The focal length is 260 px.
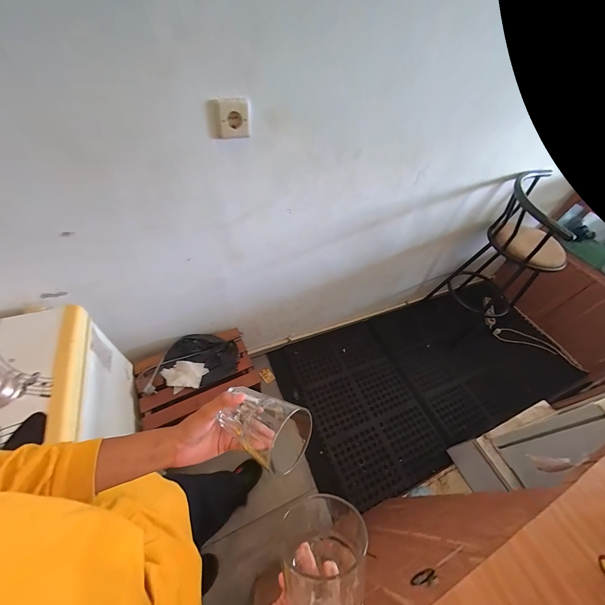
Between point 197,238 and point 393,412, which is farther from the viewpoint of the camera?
point 393,412

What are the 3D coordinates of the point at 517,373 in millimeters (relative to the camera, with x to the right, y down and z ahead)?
(1388, 457, 1693)

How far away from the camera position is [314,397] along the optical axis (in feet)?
4.959

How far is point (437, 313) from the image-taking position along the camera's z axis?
1946mm

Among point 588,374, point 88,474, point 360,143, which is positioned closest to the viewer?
point 88,474

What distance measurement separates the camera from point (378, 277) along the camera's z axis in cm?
147.5

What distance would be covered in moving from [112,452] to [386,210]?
43.60 inches

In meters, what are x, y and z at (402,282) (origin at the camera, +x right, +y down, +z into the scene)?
(0.614, -0.123, 1.615)

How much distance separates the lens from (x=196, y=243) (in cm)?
88.8

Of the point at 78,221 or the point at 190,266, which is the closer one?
the point at 78,221

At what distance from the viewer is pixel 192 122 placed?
2.396ft

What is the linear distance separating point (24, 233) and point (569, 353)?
2889mm

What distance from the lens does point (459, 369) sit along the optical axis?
171.1 centimetres

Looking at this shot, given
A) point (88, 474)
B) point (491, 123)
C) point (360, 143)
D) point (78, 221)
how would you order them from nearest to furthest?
point (88, 474)
point (78, 221)
point (360, 143)
point (491, 123)

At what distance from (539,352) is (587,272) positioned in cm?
60.0

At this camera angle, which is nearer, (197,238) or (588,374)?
(197,238)

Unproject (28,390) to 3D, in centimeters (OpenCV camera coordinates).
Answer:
(-65.9, 21.1, 63.1)

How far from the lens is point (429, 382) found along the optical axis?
5.417 ft

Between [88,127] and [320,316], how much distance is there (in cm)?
122.6

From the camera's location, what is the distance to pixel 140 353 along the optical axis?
1151mm

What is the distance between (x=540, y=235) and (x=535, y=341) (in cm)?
106.7

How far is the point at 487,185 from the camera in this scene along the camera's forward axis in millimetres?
1196

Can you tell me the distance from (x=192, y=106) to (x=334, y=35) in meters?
0.344
